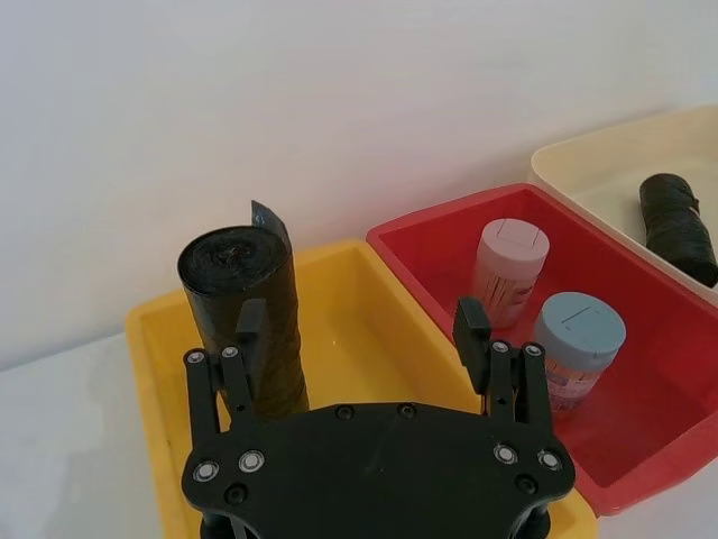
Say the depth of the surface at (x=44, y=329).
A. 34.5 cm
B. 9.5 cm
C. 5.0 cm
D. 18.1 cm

A.

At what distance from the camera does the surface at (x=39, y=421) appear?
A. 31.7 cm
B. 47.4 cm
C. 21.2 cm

A.

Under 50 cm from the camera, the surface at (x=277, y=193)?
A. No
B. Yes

B.

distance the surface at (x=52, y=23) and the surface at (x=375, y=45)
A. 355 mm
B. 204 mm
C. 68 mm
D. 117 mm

B.

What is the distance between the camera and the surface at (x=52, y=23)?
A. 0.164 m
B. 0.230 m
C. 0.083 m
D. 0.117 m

B.

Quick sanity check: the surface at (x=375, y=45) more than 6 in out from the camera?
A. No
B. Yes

B.

